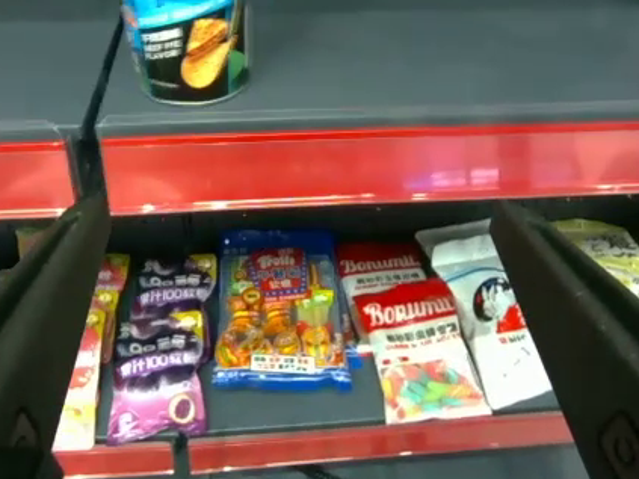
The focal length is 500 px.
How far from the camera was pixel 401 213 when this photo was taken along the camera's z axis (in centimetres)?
74.6

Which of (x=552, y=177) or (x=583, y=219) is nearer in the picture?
(x=552, y=177)

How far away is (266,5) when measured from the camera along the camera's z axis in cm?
34.0

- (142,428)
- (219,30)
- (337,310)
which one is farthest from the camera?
(337,310)

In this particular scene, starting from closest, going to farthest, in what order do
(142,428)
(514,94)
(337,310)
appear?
(514,94) < (142,428) < (337,310)

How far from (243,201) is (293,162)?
0.032 metres

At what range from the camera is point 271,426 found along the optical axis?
542 mm

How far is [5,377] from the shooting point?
70 millimetres

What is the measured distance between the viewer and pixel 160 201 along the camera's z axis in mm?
242

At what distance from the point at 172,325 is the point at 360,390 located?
9.21 inches

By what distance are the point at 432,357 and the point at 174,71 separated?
0.463 m

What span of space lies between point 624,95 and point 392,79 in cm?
12.9

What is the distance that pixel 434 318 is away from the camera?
612 millimetres

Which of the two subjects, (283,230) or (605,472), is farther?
(283,230)

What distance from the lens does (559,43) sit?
336mm

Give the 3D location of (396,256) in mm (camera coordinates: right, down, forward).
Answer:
(102, 23, 692)

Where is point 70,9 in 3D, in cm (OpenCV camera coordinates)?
(-16.9, -15.6, 31.4)

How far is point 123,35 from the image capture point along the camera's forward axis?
0.982 ft

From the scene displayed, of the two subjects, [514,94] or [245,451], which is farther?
[245,451]

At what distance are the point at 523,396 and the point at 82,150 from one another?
558 millimetres

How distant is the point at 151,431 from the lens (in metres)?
0.506

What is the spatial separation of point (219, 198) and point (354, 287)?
427mm

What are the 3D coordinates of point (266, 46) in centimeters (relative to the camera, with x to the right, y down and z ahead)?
(-3.3, -11.9, 29.9)
